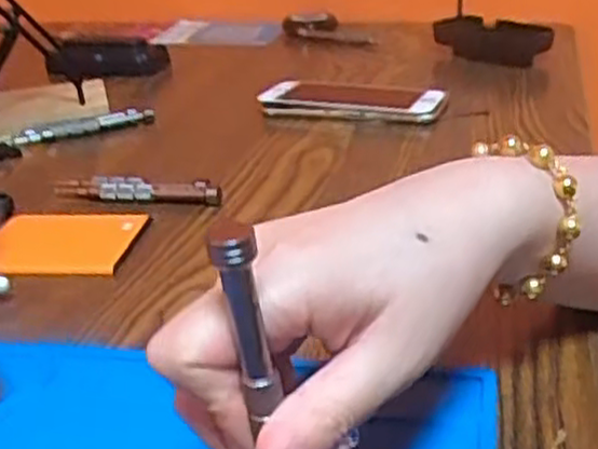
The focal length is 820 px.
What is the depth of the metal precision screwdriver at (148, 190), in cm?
49.6
